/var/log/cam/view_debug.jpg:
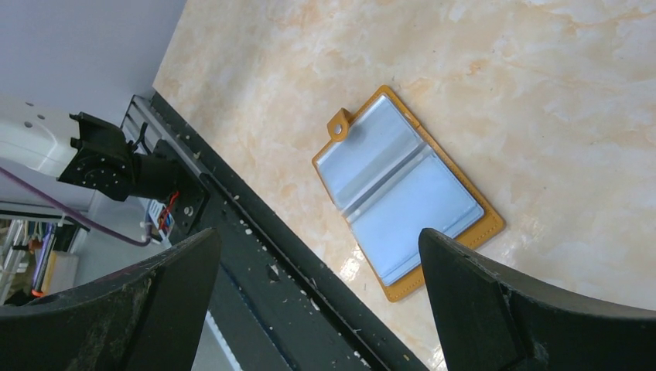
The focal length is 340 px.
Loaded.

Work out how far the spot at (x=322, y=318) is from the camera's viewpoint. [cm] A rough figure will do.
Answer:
30cm
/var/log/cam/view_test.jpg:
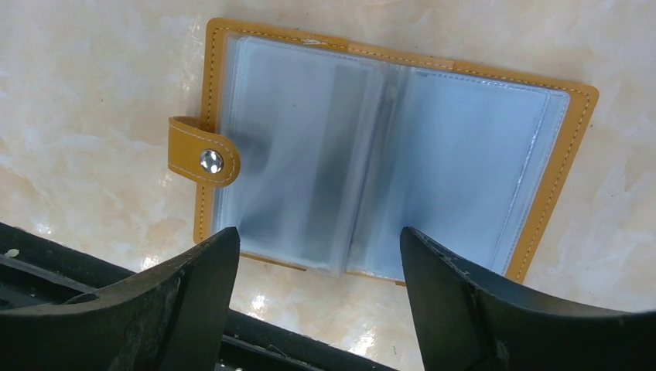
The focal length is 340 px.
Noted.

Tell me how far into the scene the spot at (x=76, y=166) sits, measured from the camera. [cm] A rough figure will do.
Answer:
16cm
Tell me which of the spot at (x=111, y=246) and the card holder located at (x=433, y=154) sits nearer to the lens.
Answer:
The card holder located at (x=433, y=154)
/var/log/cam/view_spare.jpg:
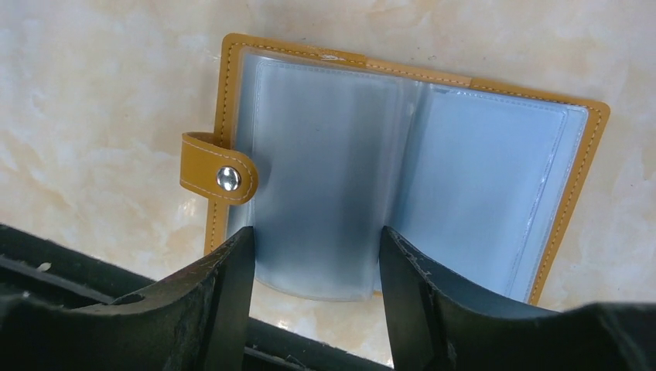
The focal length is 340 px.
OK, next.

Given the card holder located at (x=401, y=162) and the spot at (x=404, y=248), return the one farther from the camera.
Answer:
The card holder located at (x=401, y=162)
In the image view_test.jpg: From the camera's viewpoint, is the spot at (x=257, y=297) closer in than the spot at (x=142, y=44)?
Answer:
No
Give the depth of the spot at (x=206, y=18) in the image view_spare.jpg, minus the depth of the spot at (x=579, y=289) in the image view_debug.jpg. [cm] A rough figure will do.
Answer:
-4cm
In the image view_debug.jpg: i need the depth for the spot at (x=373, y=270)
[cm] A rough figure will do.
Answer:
27cm
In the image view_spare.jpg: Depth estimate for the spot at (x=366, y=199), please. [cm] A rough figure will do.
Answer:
14cm
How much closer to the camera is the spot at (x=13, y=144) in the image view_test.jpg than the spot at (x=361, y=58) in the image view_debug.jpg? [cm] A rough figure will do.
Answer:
17cm
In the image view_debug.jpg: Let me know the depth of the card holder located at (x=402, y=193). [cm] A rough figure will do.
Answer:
27cm
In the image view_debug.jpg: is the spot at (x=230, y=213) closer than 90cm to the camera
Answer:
Yes
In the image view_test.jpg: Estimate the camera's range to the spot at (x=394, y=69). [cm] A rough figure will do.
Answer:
14cm
